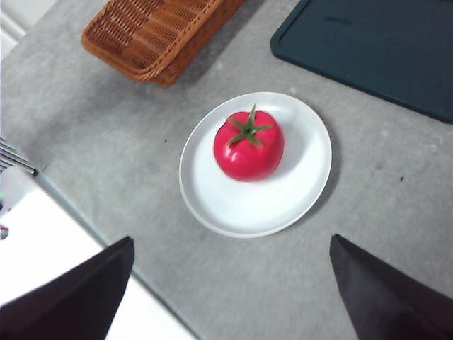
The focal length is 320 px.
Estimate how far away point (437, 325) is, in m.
0.067
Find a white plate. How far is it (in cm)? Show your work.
Pixel: (235, 208)
Edge pixels: (180, 165), (330, 165)
Apparent span = 330 - 180 = 150 px
True span ≈ 18.3 cm
Distance from the camera = focal length · true span / apparent span = 320 · 18.3 / 150 = 39.0 cm
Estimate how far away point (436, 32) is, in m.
0.380
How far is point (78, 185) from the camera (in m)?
0.473
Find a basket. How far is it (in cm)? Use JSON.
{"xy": [148, 39], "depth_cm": 54.1}
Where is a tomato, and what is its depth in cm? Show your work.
Pixel: (249, 142)
Edge pixels: (215, 158), (282, 133)
Apparent span = √((282 - 215)² + (158 - 133)²) = 72 px
True span ≈ 7.8 cm
Distance from the camera = focal length · true span / apparent span = 320 · 7.8 / 72 = 34.7 cm
